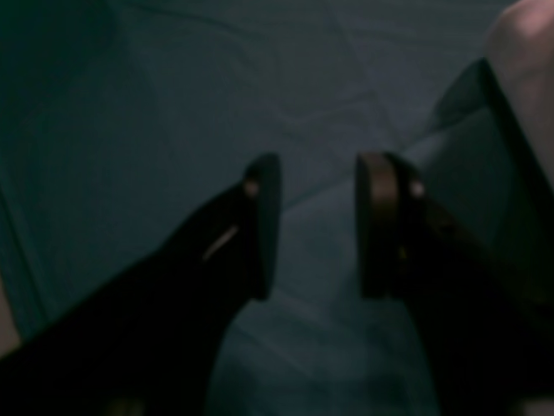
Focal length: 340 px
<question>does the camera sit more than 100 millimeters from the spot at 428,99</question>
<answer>yes</answer>
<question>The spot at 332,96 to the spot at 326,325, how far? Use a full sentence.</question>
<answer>The distance from the spot at 332,96 to the spot at 326,325 is 132 millimeters.</answer>
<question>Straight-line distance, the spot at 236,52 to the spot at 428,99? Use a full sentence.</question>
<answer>Measured point to point, the spot at 236,52 and the spot at 428,99 are 124 millimeters apart.</answer>
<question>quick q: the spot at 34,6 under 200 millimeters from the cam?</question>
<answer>no</answer>
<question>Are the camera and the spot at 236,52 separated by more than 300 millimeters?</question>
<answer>no</answer>
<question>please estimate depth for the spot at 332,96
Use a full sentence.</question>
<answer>The distance from the camera to the spot at 332,96 is 197 millimeters.</answer>
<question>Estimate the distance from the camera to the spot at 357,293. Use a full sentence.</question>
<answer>Along the camera's viewing axis, the spot at 357,293 is 185 millimeters out.</answer>
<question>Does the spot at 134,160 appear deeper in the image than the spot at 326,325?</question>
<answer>yes</answer>
